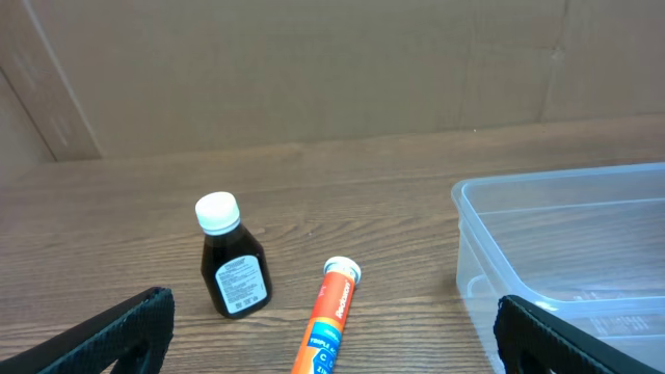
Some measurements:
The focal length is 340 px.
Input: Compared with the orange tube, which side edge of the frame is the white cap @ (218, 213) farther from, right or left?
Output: right
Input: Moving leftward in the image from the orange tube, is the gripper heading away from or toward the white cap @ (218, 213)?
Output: toward
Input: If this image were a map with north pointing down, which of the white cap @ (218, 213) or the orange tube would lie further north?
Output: the orange tube
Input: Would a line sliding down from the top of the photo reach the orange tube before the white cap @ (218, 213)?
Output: no
